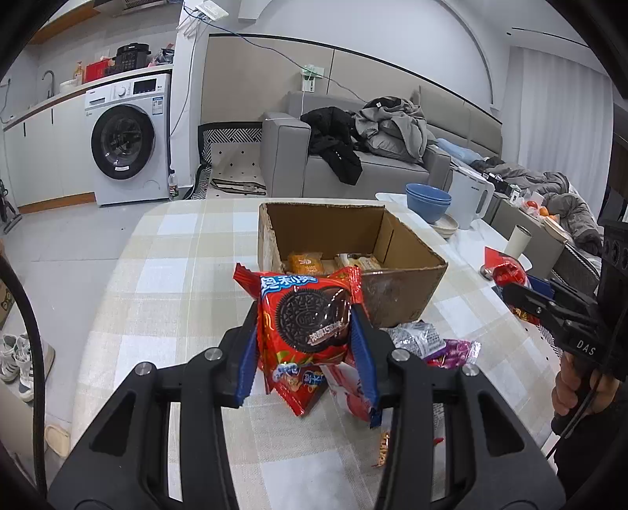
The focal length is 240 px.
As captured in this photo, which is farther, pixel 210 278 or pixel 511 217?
pixel 511 217

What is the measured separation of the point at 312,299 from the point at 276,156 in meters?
1.386

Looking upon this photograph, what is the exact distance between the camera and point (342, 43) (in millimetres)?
1694

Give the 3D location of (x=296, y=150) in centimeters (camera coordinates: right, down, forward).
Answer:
(-6.1, -57.6, 136.6)

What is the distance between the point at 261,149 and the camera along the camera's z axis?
191.9cm

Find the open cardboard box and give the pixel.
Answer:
[393, 286]

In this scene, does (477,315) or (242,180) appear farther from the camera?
(242,180)

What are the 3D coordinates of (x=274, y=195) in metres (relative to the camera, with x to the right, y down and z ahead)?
(-0.204, -0.331, 1.517)

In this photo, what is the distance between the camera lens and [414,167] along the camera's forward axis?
1.952 meters

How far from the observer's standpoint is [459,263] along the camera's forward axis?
20.50 inches

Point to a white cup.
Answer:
(518, 239)

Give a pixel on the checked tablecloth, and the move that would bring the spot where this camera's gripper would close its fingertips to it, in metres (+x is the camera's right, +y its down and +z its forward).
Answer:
(164, 275), offset (-0.238, 0.012, 0.226)

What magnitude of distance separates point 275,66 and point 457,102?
243.3 centimetres

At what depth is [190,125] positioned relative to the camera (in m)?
1.325

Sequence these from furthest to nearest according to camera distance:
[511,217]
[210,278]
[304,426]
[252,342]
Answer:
1. [511,217]
2. [210,278]
3. [304,426]
4. [252,342]

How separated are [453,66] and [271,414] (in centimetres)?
373.2

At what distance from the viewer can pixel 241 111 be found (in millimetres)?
1855

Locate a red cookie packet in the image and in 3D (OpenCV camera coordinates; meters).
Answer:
(310, 333), at (0.002, 0.038, 0.104)

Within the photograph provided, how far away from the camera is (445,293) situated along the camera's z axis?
1.384ft

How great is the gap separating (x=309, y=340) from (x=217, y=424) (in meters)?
0.059

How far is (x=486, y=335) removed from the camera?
337 millimetres
